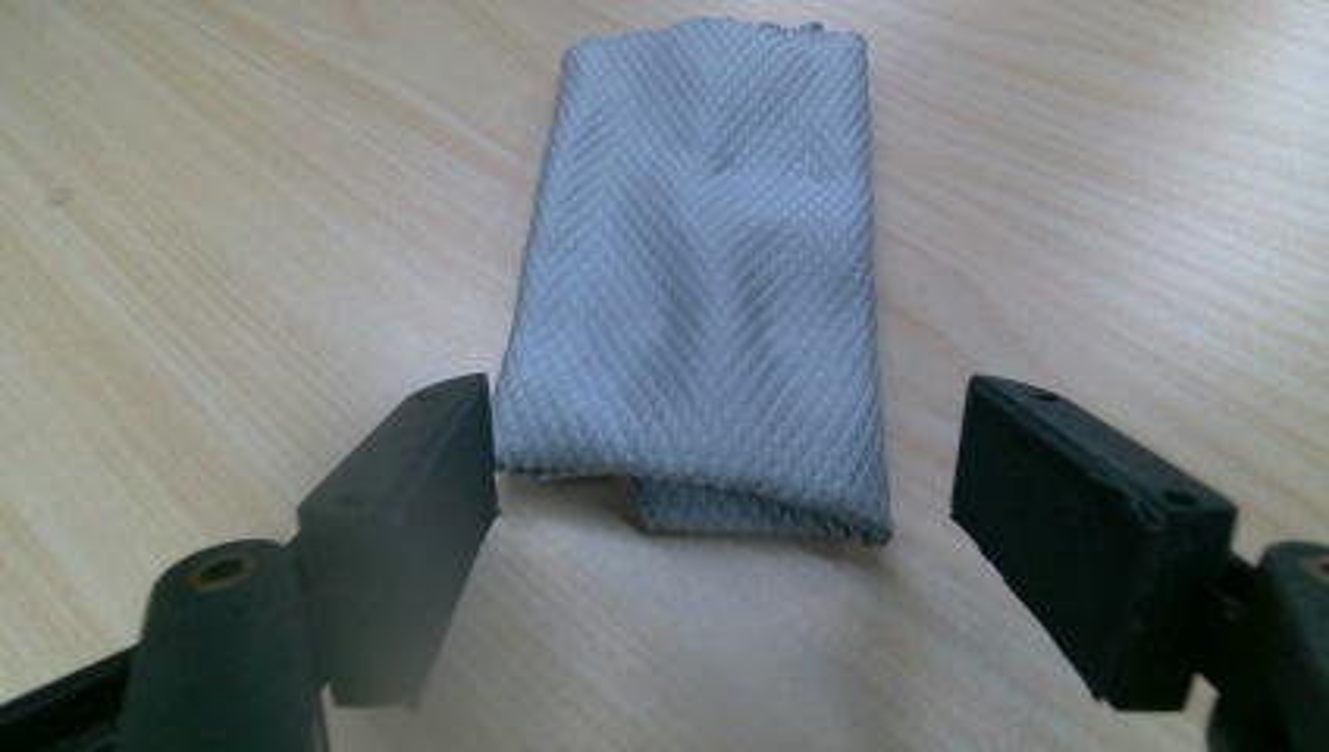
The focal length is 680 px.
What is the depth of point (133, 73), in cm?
18.5
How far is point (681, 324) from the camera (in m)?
0.128
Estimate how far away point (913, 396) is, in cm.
13.8
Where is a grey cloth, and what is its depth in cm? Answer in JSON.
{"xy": [691, 377], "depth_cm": 12.0}
